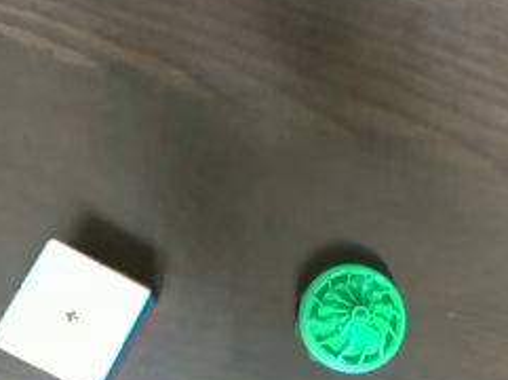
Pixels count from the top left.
Question: How much jaw opening does the green round toy require? In centimeters, please.
Answer: 5 cm or so.

